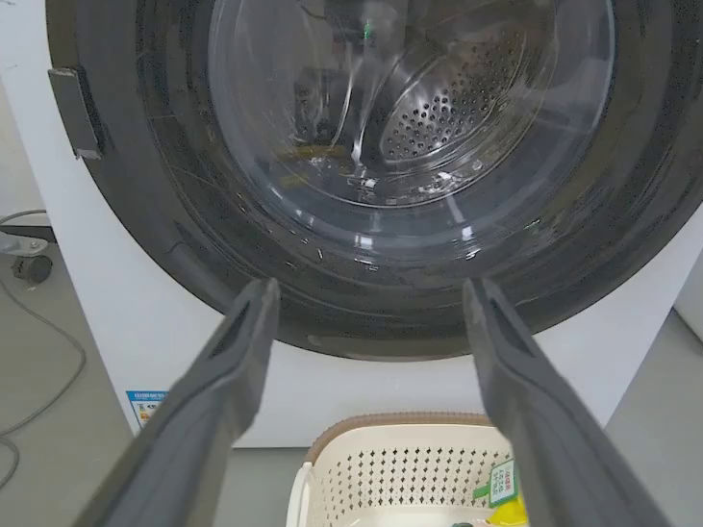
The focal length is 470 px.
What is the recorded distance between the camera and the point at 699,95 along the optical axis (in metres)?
0.315

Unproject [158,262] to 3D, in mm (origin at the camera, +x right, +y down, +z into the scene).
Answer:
(-162, -1, 405)

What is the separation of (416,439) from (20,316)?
76.9 centimetres

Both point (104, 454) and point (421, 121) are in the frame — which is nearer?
point (421, 121)

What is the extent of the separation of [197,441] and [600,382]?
0.577m

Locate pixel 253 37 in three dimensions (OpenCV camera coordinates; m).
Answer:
(-0.074, -0.169, 0.356)

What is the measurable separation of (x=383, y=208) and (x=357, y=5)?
6.85 inches

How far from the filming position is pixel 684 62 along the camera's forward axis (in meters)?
0.307

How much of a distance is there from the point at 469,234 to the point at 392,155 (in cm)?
10.5

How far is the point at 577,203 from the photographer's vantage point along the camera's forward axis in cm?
38.2

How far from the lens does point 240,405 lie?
83 mm

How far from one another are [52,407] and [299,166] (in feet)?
1.869

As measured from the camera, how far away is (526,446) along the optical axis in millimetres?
66

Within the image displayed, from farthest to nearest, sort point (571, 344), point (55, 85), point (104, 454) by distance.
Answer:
1. point (104, 454)
2. point (571, 344)
3. point (55, 85)

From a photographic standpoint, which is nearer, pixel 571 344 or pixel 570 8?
pixel 570 8

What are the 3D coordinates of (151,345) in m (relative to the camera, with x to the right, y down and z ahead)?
(-0.210, 0.086, 0.506)

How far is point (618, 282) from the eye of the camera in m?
0.403

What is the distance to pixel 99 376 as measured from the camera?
2.473 ft

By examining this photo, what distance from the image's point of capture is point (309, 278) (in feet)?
1.416

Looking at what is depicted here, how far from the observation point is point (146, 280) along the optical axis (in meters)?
0.457

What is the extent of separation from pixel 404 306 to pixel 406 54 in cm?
21.8

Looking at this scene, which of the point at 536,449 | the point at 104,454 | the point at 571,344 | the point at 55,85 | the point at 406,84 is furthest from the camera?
the point at 104,454

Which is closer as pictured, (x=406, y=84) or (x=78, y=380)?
(x=406, y=84)
